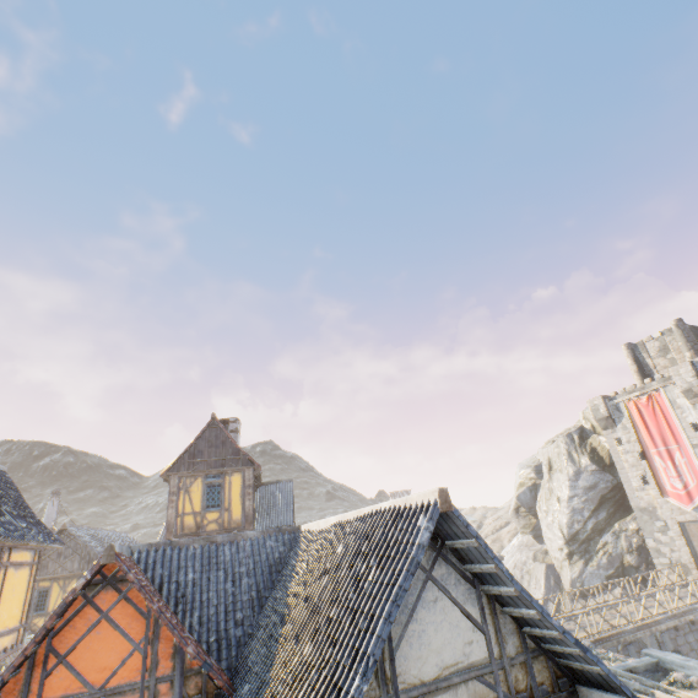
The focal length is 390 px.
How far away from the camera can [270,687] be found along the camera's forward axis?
6096 mm

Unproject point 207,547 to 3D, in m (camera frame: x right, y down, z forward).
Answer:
(-3.84, 5.45, 10.82)

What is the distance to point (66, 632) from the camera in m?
7.41

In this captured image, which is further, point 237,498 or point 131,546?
point 237,498

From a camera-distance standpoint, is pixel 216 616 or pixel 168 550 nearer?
pixel 216 616

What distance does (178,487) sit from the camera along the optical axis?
66.6ft

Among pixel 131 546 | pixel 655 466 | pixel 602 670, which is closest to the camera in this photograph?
pixel 602 670

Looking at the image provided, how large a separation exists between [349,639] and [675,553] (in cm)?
3662

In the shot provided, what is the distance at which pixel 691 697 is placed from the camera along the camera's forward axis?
20.1 feet

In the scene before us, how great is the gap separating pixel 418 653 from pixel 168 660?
5.38m

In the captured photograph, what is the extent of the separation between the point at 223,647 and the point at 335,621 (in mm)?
4562

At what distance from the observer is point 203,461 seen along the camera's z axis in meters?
21.2

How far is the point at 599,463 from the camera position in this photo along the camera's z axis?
3685cm

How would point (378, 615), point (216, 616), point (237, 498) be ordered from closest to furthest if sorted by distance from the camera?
point (378, 615) → point (216, 616) → point (237, 498)

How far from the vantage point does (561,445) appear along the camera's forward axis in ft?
133

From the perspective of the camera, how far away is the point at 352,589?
592 centimetres

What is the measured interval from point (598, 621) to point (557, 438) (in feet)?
86.9

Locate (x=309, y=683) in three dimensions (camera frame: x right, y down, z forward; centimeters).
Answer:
(-51, 443, 520)

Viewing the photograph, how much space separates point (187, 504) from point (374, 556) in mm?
17093

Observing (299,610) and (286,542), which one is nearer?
(299,610)

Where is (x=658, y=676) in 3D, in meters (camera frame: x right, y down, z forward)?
(6.25, 6.63, 7.81)

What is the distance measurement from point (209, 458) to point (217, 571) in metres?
11.8

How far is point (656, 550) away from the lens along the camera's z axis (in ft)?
100
